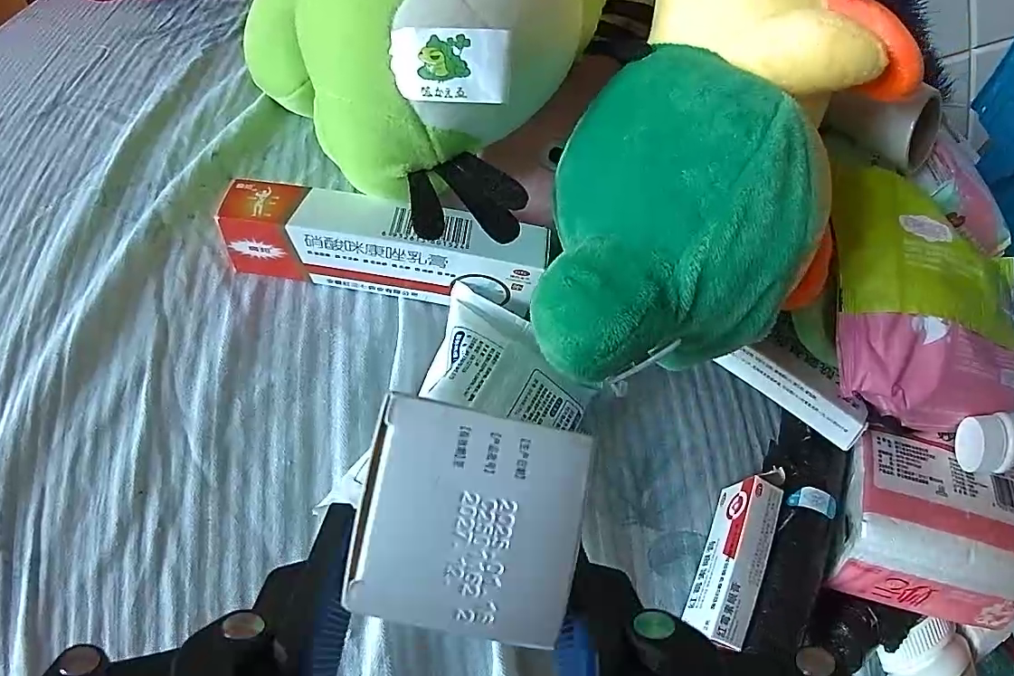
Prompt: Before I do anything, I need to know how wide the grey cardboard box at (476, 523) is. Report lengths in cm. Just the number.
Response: 3.6

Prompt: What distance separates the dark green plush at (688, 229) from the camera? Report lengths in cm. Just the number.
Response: 13.1

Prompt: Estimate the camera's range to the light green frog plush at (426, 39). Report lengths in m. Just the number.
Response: 0.147

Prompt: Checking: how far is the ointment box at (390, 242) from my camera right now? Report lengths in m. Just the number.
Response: 0.210

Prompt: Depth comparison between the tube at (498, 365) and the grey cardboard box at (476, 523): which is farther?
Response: tube

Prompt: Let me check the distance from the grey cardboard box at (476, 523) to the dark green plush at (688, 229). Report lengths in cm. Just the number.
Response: 9.7

